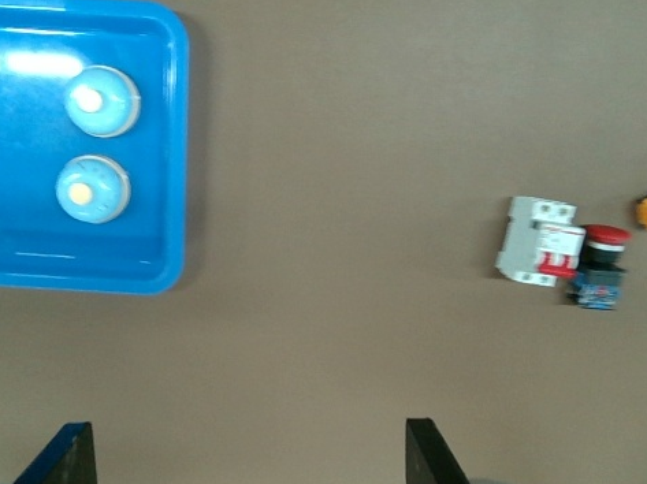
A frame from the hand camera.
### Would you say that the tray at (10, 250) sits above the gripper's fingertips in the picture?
Yes.

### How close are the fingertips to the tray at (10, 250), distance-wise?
That's about 17.6in.

